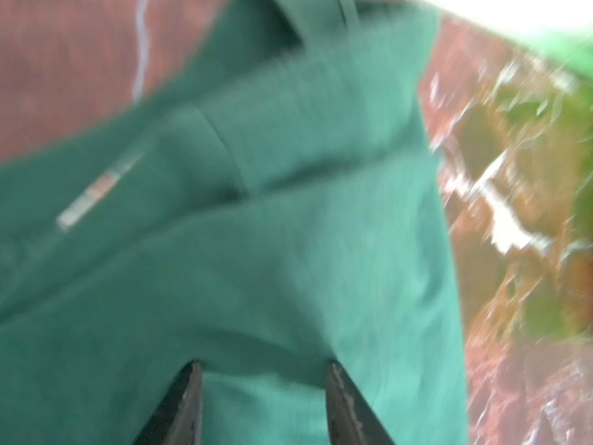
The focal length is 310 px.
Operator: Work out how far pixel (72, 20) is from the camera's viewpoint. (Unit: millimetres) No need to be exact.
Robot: The estimated depth of pixel (72, 20) from the camera is 75 mm.
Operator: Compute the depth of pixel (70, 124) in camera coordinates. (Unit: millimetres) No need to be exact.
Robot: From the viewpoint of this photo, pixel (70, 124) is 76 mm away.
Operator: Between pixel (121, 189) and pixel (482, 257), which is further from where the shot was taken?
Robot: In terms of distance to the camera, between pixel (482, 257) and pixel (121, 189) the larger belongs to pixel (482, 257).
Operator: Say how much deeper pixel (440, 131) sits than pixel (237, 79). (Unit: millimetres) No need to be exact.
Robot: Measured from the camera, pixel (440, 131) sits behind pixel (237, 79) by 58 mm.
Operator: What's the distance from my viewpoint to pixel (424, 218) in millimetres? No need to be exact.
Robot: The depth of pixel (424, 218) is 153 mm.
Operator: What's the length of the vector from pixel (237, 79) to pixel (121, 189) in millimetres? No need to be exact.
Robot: Straight-line distance, pixel (237, 79) to pixel (121, 189): 50 mm.
